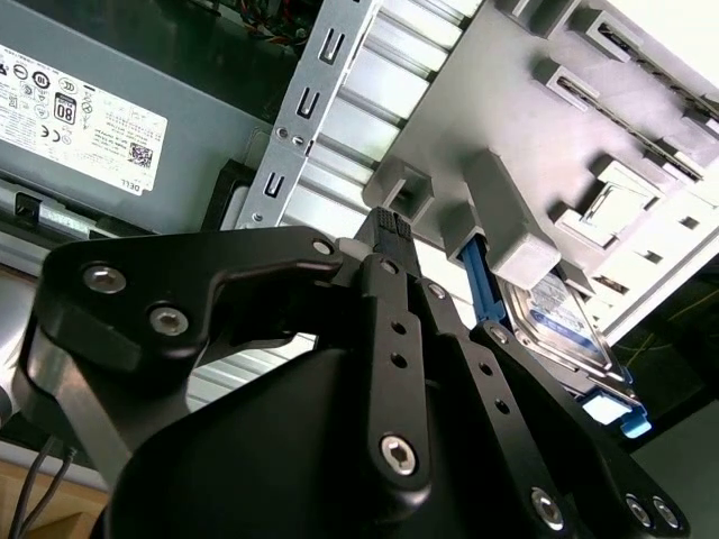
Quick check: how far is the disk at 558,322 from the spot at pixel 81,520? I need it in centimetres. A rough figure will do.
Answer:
107 cm
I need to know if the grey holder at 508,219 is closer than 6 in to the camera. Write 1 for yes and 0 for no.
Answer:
0
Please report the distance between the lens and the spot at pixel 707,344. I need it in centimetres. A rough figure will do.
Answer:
145 cm
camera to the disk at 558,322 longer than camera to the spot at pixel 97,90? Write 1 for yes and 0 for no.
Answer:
1
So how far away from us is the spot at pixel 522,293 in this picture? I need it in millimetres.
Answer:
301 mm
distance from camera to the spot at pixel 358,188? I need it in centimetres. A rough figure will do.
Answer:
37 cm
